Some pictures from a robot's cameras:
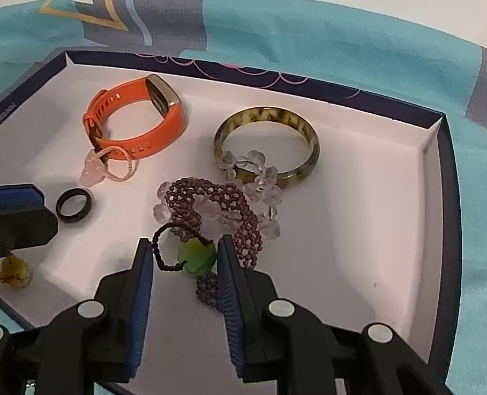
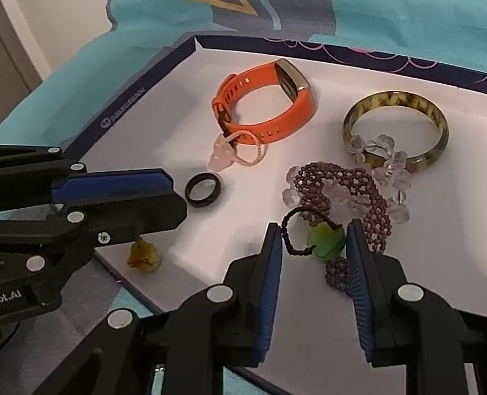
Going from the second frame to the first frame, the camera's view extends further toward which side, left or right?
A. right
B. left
A. right
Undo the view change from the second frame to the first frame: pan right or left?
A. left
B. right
A. left
